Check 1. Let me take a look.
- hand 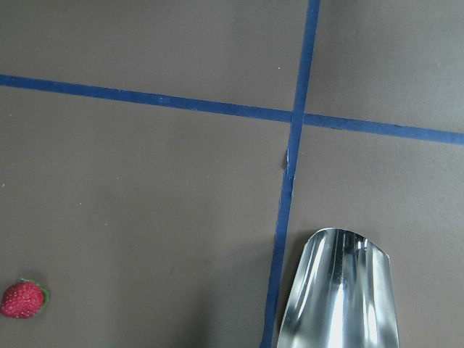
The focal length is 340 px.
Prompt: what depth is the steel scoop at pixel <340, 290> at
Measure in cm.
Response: Approximately 28.5 cm.

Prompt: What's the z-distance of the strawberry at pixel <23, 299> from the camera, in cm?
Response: Close to 29.1 cm.

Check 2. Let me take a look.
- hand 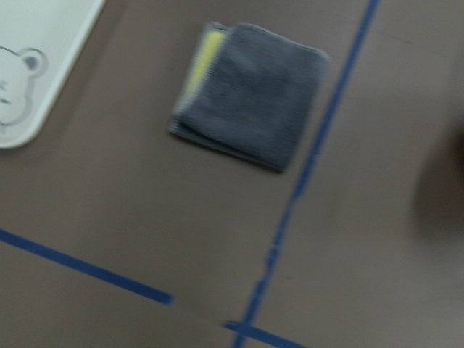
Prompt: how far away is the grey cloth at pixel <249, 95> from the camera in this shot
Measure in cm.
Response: Maybe 32.0 cm.

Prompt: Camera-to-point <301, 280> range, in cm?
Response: Roughly 31.4 cm from the viewpoint.

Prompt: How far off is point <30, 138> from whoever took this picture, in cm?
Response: Around 32.2 cm.

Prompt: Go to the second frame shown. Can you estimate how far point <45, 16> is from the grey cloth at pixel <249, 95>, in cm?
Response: Approximately 22.6 cm.

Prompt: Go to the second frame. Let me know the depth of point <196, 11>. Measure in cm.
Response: 34.8 cm from the camera.

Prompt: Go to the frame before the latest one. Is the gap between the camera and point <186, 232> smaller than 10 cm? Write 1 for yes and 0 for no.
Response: 0

